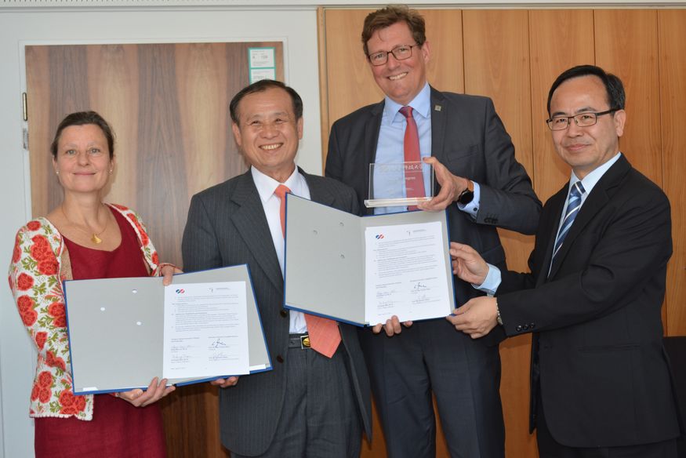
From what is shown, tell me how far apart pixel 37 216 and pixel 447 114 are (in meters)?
2.40

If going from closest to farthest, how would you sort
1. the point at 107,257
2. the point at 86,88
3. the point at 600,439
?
the point at 600,439 → the point at 107,257 → the point at 86,88

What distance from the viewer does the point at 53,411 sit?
2246mm

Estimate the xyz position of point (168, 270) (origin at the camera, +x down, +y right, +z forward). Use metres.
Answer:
(0.15, -0.62, 2.24)

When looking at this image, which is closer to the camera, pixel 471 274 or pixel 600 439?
pixel 600 439

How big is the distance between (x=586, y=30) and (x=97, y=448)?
3.59 metres

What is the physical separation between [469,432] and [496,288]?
58cm

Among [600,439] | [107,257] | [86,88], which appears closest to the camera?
[600,439]

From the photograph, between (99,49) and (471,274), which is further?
(99,49)

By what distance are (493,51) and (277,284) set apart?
239 centimetres

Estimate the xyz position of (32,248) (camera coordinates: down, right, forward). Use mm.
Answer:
(68, -1107, 2232)

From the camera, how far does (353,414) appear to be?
232 centimetres

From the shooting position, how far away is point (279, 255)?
2314 mm

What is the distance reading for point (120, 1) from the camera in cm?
356

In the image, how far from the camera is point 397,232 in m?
2.34

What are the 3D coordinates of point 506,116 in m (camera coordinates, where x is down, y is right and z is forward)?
(-0.70, 1.02, 3.91)

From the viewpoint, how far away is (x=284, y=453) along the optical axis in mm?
2223

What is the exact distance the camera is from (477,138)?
261 centimetres

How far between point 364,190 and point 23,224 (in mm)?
2102

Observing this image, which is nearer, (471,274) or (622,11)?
(471,274)

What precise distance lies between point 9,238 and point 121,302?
5.91ft

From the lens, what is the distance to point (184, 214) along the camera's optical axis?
3711mm

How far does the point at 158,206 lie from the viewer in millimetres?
3672
